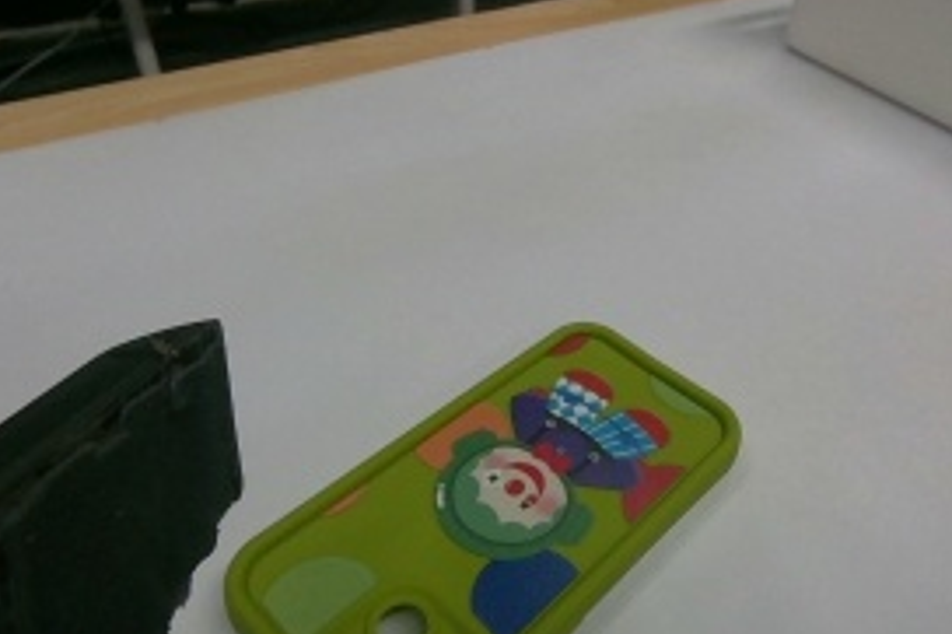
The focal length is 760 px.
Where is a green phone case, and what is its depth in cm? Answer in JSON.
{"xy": [421, 579], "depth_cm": 19.9}
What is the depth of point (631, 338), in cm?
28.8
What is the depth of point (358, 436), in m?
0.246
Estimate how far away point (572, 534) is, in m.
0.211
